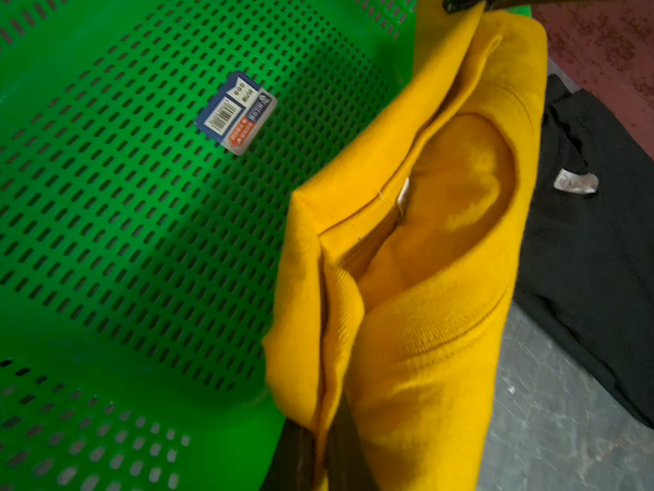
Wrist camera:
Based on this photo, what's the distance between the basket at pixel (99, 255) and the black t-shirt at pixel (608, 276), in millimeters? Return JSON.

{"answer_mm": 411}

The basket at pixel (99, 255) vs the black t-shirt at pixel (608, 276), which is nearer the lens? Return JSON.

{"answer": "basket"}

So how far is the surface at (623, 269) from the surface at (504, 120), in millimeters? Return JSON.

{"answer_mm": 247}

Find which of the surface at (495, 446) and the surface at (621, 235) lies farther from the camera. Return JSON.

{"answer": "surface at (621, 235)"}

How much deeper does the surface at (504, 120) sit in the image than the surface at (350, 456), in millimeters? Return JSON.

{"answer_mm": 88}

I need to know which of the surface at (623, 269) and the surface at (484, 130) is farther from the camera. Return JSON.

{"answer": "surface at (623, 269)"}

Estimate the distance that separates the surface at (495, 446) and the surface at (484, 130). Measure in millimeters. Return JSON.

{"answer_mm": 205}

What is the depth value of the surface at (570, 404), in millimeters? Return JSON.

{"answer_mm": 236}

